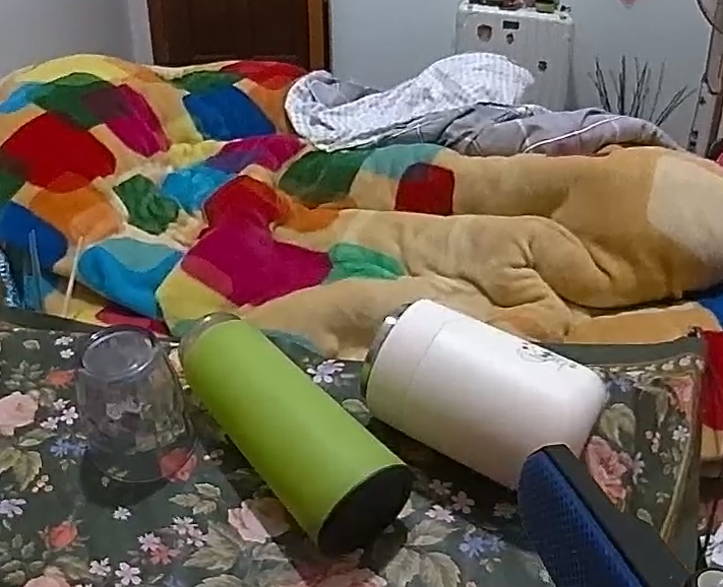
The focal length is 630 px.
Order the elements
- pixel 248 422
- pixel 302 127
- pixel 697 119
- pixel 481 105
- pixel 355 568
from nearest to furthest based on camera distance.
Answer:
pixel 355 568
pixel 248 422
pixel 481 105
pixel 302 127
pixel 697 119

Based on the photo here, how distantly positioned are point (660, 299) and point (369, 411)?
44.0 centimetres

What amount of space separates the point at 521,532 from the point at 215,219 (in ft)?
1.916

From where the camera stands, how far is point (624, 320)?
2.152 feet

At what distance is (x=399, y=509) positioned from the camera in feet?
1.134

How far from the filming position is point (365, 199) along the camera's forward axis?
859 mm

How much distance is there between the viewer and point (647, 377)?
522 mm

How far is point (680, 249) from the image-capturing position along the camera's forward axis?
26.00 inches

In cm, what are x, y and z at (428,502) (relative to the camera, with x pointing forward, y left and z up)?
(37.0, -4.4, -12.7)

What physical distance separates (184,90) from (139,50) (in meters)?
2.069

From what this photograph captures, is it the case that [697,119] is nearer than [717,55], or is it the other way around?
[717,55]

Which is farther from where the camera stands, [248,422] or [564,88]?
[564,88]

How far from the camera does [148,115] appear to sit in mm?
982

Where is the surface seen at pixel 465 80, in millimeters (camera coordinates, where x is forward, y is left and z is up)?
(1050, -190, 367)

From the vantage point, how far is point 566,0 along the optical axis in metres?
1.928

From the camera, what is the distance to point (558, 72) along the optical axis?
1.762 m

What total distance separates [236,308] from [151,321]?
107mm
